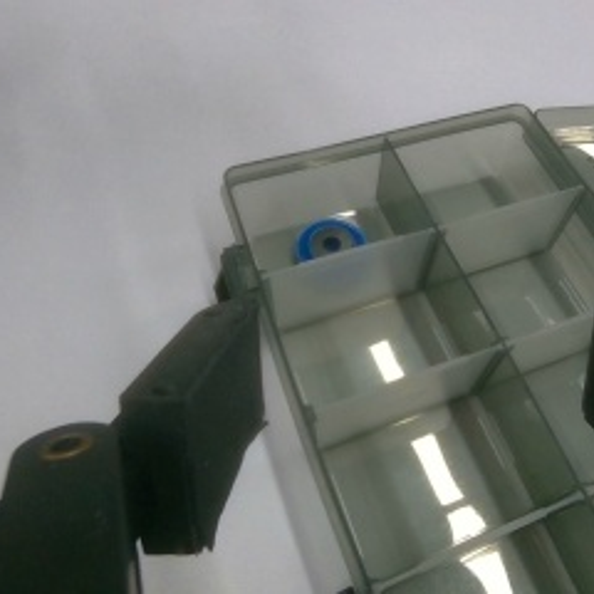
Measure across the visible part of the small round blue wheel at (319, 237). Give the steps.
True size ≈ 2.7 cm
Opposite edges: (295, 245), (357, 227)
Size in pixels = √((357 - 295)² + (245 - 227)²) = 65 px
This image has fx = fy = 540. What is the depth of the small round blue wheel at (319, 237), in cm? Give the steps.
Distance from the camera = focal length × true size / size in pixels = 540 × 2.7 / 65 = 22.4 cm
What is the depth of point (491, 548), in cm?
17.7
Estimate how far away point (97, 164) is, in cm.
24.5
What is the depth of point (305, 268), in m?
0.180
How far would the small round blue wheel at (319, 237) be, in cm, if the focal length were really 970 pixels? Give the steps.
Distance from the camera = focal length × true size / size in pixels = 970 × 2.7 / 65 = 40.3 cm
